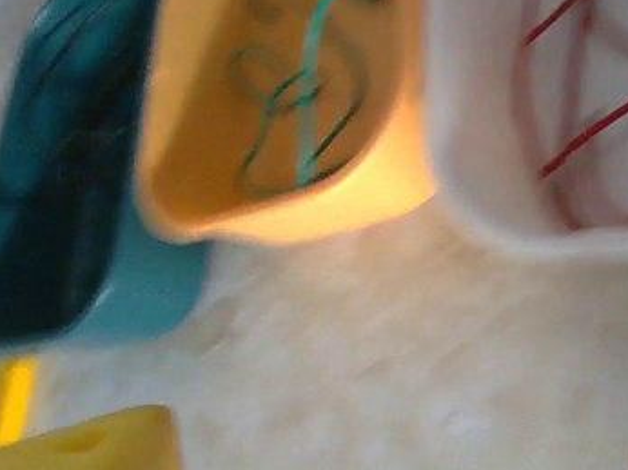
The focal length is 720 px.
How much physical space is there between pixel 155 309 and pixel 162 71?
12.1cm

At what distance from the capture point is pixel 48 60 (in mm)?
504

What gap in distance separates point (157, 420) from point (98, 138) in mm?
453

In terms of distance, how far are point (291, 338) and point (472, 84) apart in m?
0.157

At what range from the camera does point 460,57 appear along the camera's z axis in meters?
0.252

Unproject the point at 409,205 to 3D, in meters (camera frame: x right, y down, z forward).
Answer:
(0.041, -0.013, 0.304)

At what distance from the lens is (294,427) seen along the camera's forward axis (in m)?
0.334

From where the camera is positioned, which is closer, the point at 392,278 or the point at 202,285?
the point at 392,278

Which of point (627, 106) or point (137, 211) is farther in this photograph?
point (137, 211)

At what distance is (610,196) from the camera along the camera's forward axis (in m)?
0.251

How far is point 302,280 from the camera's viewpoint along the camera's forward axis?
0.355 m

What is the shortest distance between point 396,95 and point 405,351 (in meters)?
0.112

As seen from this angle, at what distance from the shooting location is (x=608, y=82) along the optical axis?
0.261m

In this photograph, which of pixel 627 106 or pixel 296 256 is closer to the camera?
pixel 627 106

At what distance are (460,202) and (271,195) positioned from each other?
17.0cm

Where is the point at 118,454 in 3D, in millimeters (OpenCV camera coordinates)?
(-21, 24, 84)

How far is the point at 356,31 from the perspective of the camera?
367 mm

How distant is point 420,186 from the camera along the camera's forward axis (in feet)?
0.957

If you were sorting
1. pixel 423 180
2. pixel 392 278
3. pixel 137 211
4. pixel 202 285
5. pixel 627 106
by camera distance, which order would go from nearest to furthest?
1. pixel 627 106
2. pixel 423 180
3. pixel 392 278
4. pixel 137 211
5. pixel 202 285

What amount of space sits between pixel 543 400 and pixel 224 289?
192mm

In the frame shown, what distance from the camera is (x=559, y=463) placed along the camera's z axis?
245mm

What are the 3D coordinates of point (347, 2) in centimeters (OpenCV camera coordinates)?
(1.8, -12.6, 37.8)

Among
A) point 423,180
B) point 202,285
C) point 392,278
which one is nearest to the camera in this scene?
point 423,180
